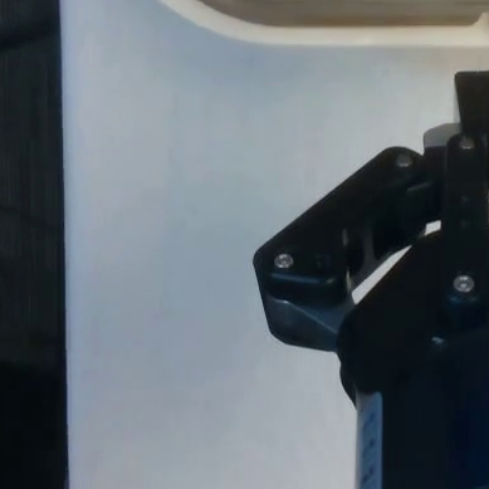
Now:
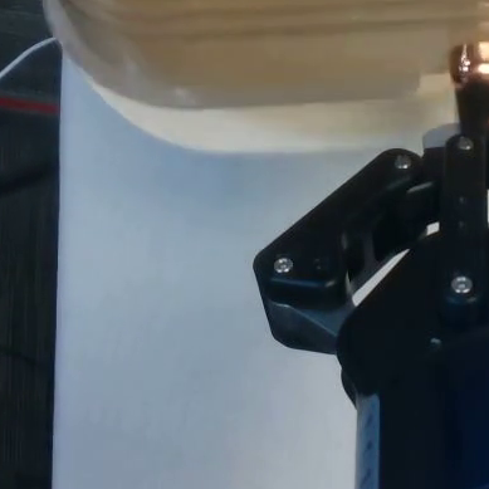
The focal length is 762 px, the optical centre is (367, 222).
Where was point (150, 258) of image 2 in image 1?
[163, 130]
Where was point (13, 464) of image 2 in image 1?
[26, 322]
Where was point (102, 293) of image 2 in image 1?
[113, 165]
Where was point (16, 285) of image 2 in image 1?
[22, 146]
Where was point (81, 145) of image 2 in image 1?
[85, 0]
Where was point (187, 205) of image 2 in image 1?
[204, 73]
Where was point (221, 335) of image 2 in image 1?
[240, 214]
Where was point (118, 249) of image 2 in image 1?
[129, 119]
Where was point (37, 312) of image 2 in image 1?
[43, 174]
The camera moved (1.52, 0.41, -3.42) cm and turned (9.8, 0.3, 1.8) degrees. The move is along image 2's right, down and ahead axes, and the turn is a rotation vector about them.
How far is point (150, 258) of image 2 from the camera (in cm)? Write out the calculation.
Same point in image 1: (163, 130)
Lens distortion: small
Without the rotation = (163, 130) rotated by (-9.8, -0.3, -1.8) degrees = (159, 267)
Shift in x = 159 - 150 = 9 px, too small to triangulate
Depth ≈ 50.2 cm
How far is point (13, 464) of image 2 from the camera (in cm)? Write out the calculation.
Same point in image 1: (26, 322)
Lens distortion: small
Without the rotation = (26, 322) rotated by (-9.8, -0.3, -1.8) degrees = (13, 471)
Shift in y = 471 - 464 = 7 px, too small to triangulate
Depth ≈ 150.3 cm
